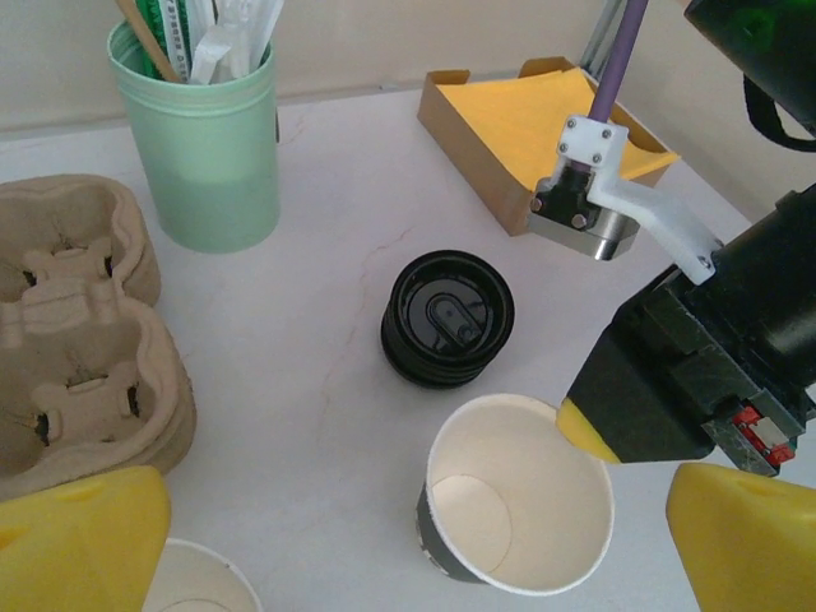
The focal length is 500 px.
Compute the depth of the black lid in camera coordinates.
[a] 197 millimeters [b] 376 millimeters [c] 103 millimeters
b
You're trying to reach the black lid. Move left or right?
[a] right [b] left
a
